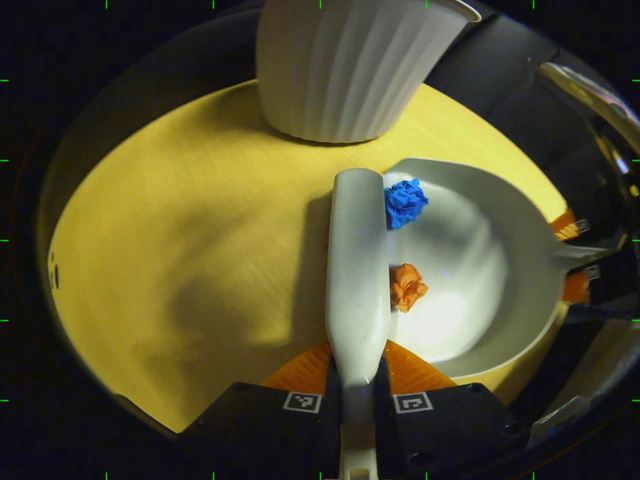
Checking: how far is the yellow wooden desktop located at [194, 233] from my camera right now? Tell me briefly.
Approximately 6.6 inches.
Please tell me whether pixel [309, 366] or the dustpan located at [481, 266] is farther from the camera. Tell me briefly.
The dustpan located at [481, 266], by depth.
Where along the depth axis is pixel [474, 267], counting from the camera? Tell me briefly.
6.5 inches, roughly.
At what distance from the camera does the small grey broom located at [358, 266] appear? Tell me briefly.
Close to 4.3 inches.
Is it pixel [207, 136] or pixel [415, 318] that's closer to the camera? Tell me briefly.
Pixel [415, 318] is closer to the camera.
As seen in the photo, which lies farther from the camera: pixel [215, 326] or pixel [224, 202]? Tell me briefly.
pixel [224, 202]
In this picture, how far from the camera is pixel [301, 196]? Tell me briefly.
Roughly 7.4 inches.
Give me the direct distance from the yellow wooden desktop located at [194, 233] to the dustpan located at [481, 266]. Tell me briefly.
About 10.7 inches.
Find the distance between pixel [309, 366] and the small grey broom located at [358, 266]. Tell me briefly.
About 2.6 inches apart.
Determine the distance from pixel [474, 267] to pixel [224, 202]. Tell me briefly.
Approximately 9.8 inches.
